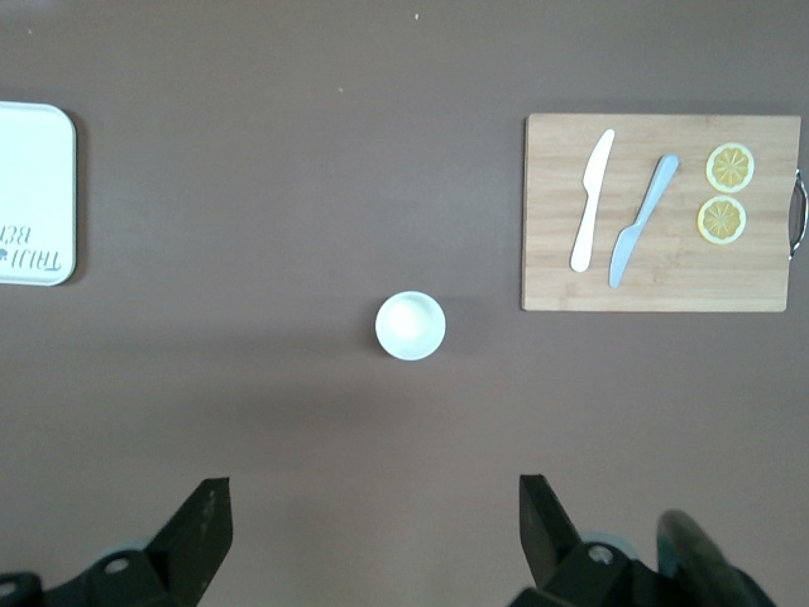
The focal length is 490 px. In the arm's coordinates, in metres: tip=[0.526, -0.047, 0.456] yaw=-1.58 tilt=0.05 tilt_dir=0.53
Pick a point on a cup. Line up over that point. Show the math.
Cup: at (410, 326)
Where the gripper would land: (403, 326)
Gap right in the image ≈ 0.007 m
Gap up in the image ≈ 0.000 m
Image right, in the arm's axes = (cos(yaw), sin(yaw)) = (cos(-1.58), sin(-1.58)) = (-0.009, -1.000)
Image up, in the arm's axes = (-sin(yaw), cos(yaw)) = (1.000, -0.009)
Move = gap right * image right + gap up * image up = 0.007 * (-0.009, -1.000) + 0.000 * (1.000, -0.009) = (0.000, -0.007) m
New position = tip + move = (0.526, -0.047) + (0.000, -0.007) = (0.526, -0.054) m
Length of the move = sqrt(0.000^2 + (-0.007)^2) = 0.007 m
Lined up to begin with (within 0.02 m)? 0.007 < 0.02, so yes
